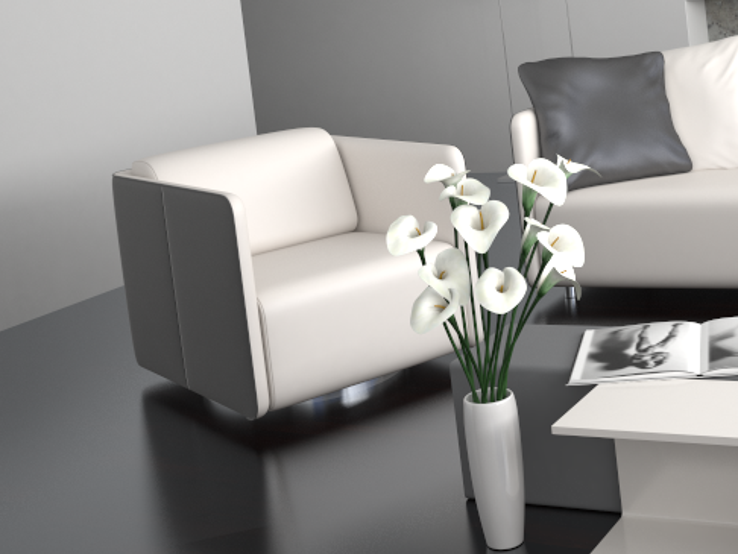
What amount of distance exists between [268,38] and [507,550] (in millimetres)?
5713

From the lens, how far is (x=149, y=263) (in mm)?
4144

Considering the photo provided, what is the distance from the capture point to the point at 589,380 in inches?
110

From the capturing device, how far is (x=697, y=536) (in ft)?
8.96

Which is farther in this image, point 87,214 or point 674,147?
point 87,214

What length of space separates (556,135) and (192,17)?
2.27 metres

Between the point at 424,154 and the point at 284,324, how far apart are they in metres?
0.70

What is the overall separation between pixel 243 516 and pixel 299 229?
128cm

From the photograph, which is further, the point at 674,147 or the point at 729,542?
the point at 674,147

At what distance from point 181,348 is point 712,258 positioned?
166 cm

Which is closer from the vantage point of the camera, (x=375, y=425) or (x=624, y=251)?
(x=375, y=425)

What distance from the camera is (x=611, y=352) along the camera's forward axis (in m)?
2.92

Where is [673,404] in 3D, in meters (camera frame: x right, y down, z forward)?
(0.58, 0.24, 2.60)

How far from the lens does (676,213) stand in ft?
14.0

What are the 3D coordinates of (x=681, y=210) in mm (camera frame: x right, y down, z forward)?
(1001, -206, 4262)

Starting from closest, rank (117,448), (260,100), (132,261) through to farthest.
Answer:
(117,448) → (132,261) → (260,100)

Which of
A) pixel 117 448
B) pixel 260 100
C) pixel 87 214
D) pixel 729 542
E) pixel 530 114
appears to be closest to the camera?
pixel 729 542

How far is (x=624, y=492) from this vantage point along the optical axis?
286 centimetres

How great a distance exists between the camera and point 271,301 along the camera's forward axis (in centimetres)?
369

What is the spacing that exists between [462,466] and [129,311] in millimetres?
1617

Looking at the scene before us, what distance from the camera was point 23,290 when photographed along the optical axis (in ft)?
17.9

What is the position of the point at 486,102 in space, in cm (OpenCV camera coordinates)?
(65, -96, 739)

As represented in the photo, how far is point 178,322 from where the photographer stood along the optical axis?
13.3 ft
